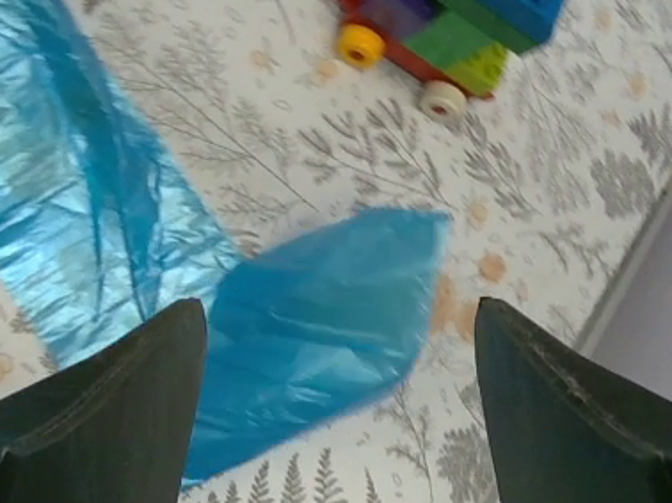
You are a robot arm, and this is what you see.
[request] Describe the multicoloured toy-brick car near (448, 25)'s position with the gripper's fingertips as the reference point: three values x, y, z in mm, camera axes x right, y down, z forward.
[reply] (58, -127, 230)
